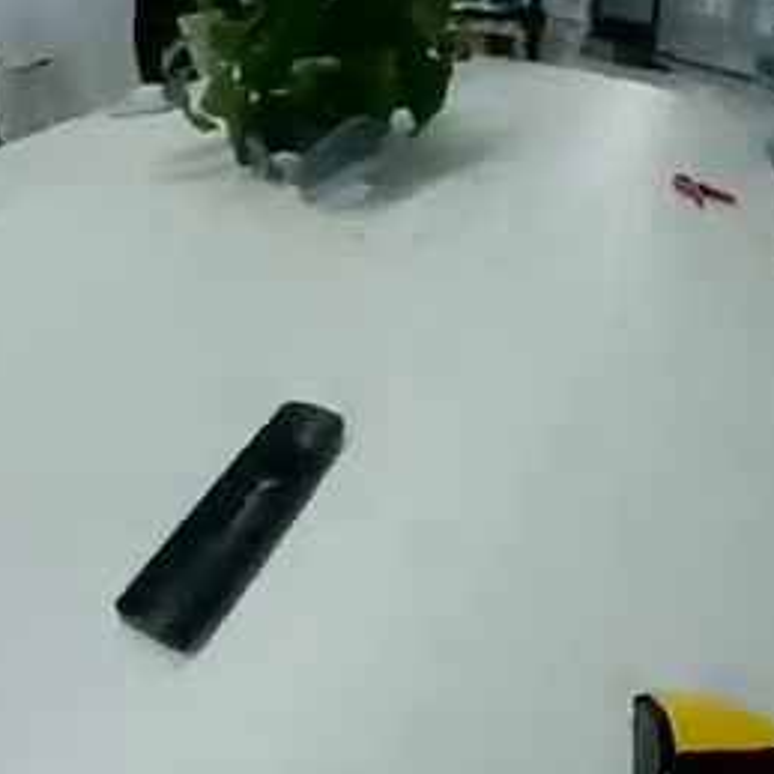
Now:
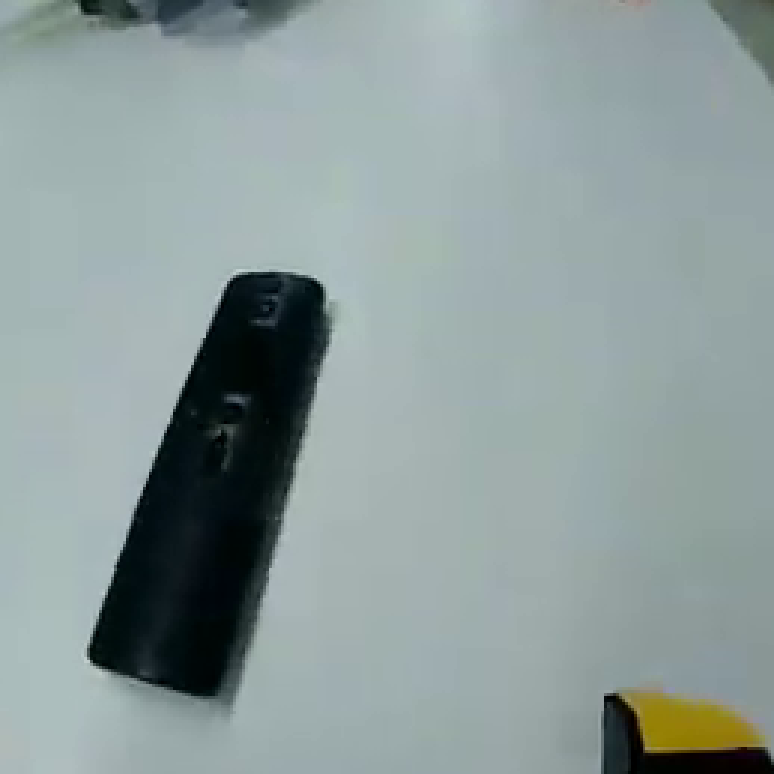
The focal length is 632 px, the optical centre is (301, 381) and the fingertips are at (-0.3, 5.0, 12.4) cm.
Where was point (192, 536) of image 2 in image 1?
[207, 553]
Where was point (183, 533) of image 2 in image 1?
[202, 550]
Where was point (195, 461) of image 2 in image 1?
[224, 511]
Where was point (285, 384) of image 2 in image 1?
[299, 479]
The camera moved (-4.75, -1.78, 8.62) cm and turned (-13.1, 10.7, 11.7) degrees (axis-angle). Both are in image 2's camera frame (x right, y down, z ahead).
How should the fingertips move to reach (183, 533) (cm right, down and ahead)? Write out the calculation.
Match in image 1: (202, 550)
Lens distortion: small
Corrected for the turn = (202, 550) rotated by (13.1, -10.7, -11.7) degrees = (105, 435)
Disparity in y = 435 - 533 = -98 px
Pixels from centre = 435 - 381 = 54 px
Depth = (focal length * move down - pixels from centre * move ahead) / disparity = (632 * (-1.78) - 54 * 8.62) / (-98) = (-1124.96 - 465.48) / (-98) = -1590.44 / (-98) = 16.2 cm
Right of the camera: about -3.1 cm
Down from the camera: about 4.0 cm
Offset = (right, down, depth) - fingertips = (-3.1, 4.0, 16.2) - (-0.3, 5.0, 12.4) = (-2.8, -1.0, 3.8) cm
Between the fingers? no
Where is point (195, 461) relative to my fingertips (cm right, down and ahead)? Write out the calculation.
Match in image 1: (224, 511)
Lens distortion: small
Corrected for the turn = (224, 511) rotated by (13.1, -10.7, -11.7) degrees = (118, 393)
Disparity in x = 118 - 195 = -77 px
Pixels from centre = 118 - 301 = -183 px
Depth = (focal length * move right - pixels from centre * move ahead) / disparity = (632 * (-4.75) - (-183) * 8.62) / (-77) = (-3002 - (-1577.46)) / (-77) = -1424.54 / (-77) = 18.5 cm
Right of the camera = (x - centre x) * depth / focal length = (195 - 301) * 18.5 / 632 = -3.1 cm
Down from the camera = (y - centre y) * depth / focal length = (461 - 381) * 18.5 / 632 = 2.3 cm
Offset = (right, down, depth) - fingertips = (-3.1, 2.3, 18.5) - (-0.3, 5.0, 12.4) = (-2.8, -2.7, 6.1) cm
Between the fingers? no
